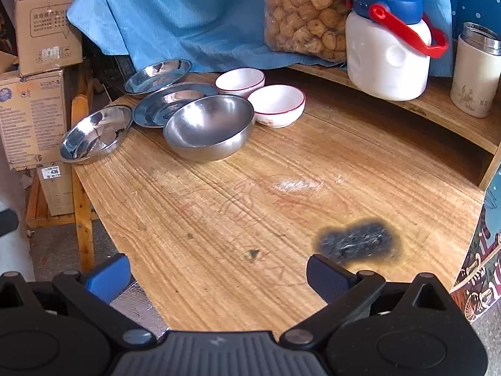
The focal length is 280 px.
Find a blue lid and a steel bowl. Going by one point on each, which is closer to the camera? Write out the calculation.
Blue lid: pixel (395, 6), depth ≈ 20.0 cm
Steel bowl: pixel (209, 127), depth ≈ 40.5 cm
Depths: 20.0 < 40.5
Closer: blue lid
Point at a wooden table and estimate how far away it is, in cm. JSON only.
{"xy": [251, 198], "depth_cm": 32.7}
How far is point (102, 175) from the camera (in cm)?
43.5
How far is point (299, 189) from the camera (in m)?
0.319
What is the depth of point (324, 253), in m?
0.256
